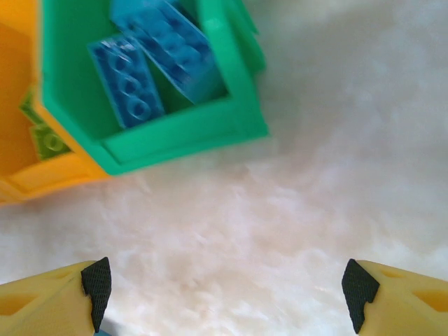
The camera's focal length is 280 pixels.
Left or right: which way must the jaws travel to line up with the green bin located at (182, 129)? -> left
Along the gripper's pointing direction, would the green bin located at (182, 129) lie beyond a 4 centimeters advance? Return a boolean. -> true
